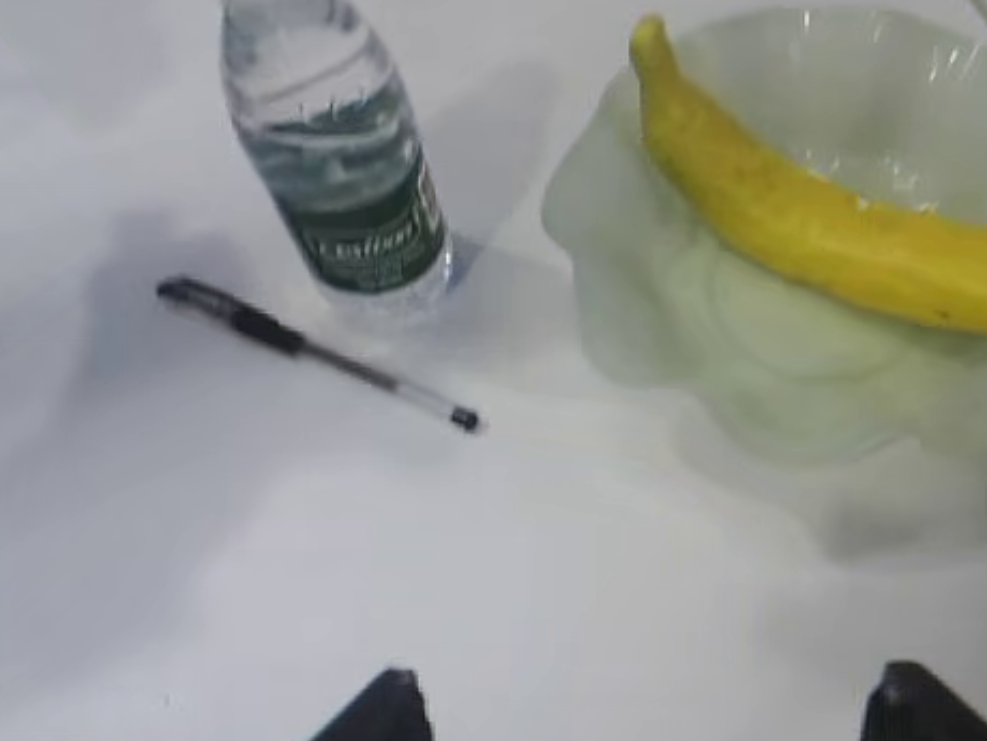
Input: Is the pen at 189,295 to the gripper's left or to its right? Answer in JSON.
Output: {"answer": "left"}
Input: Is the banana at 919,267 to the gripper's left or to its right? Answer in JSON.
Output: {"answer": "right"}
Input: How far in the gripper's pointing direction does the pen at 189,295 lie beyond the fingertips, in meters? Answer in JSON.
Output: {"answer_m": 0.347}
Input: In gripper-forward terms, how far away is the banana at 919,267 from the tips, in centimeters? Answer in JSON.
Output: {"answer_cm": 29.9}
